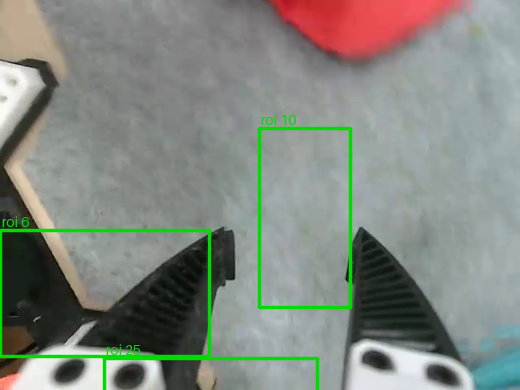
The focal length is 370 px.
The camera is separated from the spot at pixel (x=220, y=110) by 19.9 cm.
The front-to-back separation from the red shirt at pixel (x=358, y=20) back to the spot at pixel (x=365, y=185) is 3.1 cm.
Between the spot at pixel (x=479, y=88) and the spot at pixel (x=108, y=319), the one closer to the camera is the spot at pixel (x=108, y=319).
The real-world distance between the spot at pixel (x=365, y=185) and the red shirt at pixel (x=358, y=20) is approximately 8.9 cm.
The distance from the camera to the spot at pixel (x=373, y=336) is 8.3 cm.
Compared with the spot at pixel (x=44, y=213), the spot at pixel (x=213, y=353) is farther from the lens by 3.9 cm.
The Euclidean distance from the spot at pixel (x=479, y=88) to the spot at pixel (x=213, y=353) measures 23.1 cm.
